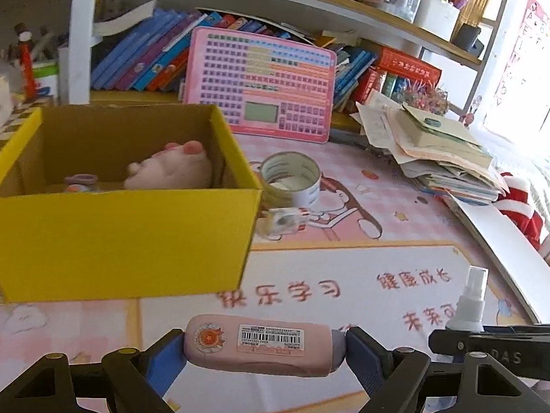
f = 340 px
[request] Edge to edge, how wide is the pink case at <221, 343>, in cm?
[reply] roughly 2.1cm
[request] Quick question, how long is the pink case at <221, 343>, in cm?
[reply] It measures roughly 6.4cm.
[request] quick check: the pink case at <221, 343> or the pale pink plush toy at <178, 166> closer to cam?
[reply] the pink case
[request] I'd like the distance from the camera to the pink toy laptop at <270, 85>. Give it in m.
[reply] Close to 0.630m.
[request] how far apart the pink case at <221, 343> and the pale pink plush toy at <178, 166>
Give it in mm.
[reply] Looks like 285mm.
